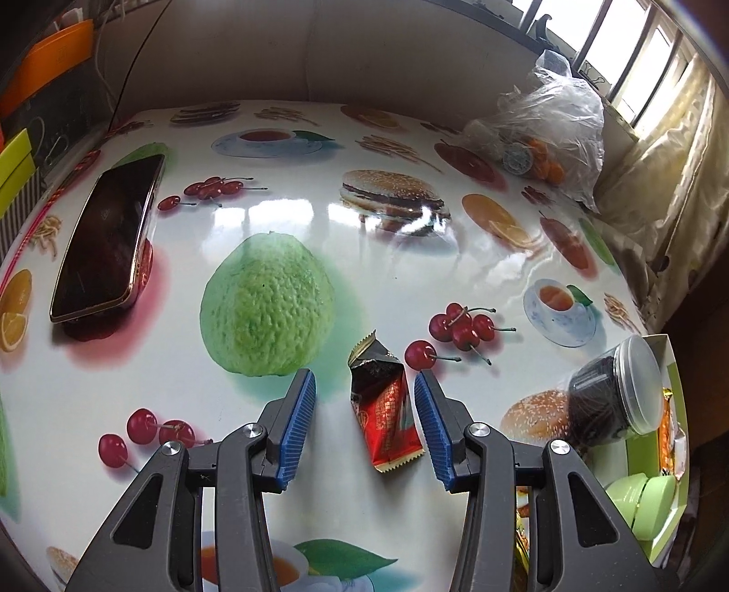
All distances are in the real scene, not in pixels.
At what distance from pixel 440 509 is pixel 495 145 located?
1.293 feet

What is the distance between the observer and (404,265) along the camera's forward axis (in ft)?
0.581

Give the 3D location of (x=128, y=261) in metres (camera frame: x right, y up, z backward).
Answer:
(-0.138, 0.026, -0.122)

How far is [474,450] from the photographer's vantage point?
0.070 metres

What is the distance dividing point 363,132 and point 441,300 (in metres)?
0.220

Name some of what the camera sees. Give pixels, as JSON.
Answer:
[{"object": "phone", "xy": [110, 246]}]

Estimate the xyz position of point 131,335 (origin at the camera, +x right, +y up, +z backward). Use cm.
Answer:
(-12.4, -1.6, -11.3)

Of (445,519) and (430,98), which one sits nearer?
(445,519)

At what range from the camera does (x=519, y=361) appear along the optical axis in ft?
0.526

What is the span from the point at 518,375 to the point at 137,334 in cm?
22.5

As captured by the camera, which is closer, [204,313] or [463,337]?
[204,313]

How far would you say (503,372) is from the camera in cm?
15.3

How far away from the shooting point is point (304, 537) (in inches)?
3.50

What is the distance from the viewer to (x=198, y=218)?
0.161 meters

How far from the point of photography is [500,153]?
30.6 centimetres

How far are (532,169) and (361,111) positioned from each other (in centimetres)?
25.4

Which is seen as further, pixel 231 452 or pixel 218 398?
pixel 218 398

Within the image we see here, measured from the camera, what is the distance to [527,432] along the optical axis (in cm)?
13.5
